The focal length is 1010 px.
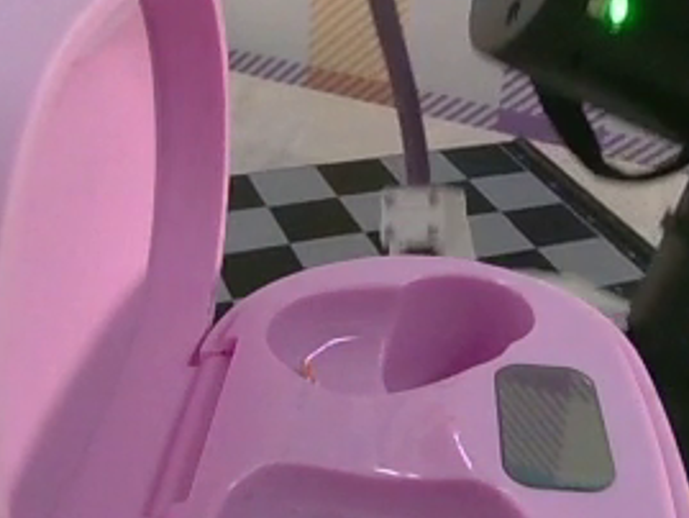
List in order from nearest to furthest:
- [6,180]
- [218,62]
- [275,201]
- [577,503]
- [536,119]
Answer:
1. [6,180]
2. [577,503]
3. [218,62]
4. [275,201]
5. [536,119]

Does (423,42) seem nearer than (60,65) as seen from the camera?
No

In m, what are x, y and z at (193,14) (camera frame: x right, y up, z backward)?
(-0.013, 0.022, -0.090)

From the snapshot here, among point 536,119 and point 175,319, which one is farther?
point 536,119

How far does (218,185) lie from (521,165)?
0.511 meters

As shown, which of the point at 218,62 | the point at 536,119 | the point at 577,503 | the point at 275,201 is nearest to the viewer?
the point at 577,503

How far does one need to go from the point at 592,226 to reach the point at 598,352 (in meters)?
0.459

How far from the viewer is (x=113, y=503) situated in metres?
0.076

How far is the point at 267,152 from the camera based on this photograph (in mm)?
692

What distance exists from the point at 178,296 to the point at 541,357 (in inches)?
1.42

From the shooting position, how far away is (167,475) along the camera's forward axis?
0.249 feet

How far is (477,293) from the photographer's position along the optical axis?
99 millimetres

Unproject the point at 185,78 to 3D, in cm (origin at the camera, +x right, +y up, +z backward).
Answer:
(-1.5, 1.7, -9.6)

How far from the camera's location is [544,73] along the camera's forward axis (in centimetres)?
22.1

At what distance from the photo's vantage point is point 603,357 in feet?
0.289

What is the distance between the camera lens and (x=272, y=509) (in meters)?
0.074

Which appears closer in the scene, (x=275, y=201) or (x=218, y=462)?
(x=218, y=462)

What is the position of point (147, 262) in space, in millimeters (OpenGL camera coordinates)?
(-19, 0, -100)

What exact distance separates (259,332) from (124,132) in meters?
0.022

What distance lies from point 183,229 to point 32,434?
33 millimetres

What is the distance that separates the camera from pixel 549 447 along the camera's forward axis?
77 millimetres

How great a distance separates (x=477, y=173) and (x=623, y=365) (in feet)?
1.651

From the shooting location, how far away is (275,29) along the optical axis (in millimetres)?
875
